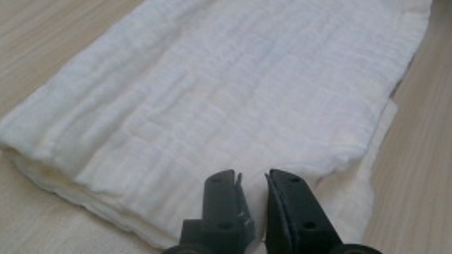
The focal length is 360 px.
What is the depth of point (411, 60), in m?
0.225
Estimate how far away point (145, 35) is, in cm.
17.9
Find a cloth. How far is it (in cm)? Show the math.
Location: (238, 78)
Endpoints: (12, 112), (383, 112)
Size in the image = 383 - 12 = 371 px
True size ≈ 17.5 cm
Depth = focal length * true size / size in the image = 360 * 17.5 / 371 = 17.0 cm
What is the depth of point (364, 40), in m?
0.221
